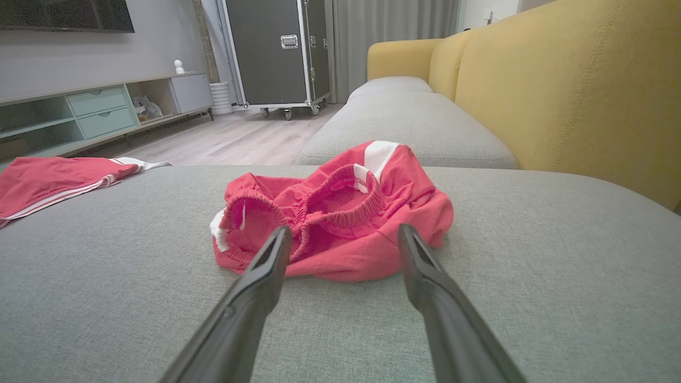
Operator: Farther one, the spot at [547, 173] or the spot at [339, 165]?
Robot: spot at [547, 173]
Operator: Where along the depth axis is the spot at [528, 223], counting from the camera in cm? Number only.
Robot: 28.4
Operator: Do you think the spot at [350, 193] or the spot at [528, 194] is closer to the camera?
Robot: spot at [350, 193]
